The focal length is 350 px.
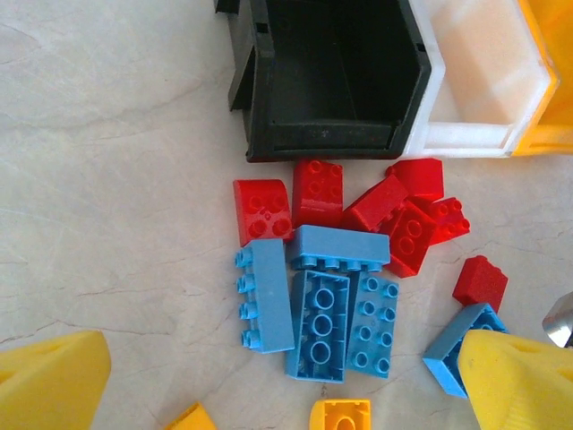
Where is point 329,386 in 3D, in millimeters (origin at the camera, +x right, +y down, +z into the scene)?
(32, 111, 228)

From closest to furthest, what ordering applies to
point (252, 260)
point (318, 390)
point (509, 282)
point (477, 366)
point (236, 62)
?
point (477, 366)
point (252, 260)
point (318, 390)
point (236, 62)
point (509, 282)

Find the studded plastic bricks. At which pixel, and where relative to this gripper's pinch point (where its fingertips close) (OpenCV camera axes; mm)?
(337, 247), offset (34, -15, 130)

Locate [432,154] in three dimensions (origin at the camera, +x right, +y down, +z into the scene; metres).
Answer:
(0.120, -0.049, 0.277)

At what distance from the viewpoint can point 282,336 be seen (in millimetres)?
196

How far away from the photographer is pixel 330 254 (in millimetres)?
220

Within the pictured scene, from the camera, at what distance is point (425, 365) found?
256 mm

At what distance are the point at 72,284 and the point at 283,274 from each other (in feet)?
0.393

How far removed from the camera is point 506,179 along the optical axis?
343 mm

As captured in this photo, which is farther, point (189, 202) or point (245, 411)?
point (189, 202)

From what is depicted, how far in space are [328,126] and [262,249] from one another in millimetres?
92

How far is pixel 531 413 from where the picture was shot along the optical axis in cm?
6.8

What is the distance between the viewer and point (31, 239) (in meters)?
0.196

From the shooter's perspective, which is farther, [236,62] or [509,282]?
[509,282]

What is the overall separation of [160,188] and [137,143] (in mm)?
35

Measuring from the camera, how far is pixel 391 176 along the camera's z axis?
0.836 ft

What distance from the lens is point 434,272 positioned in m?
0.282

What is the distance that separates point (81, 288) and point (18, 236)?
0.045 meters
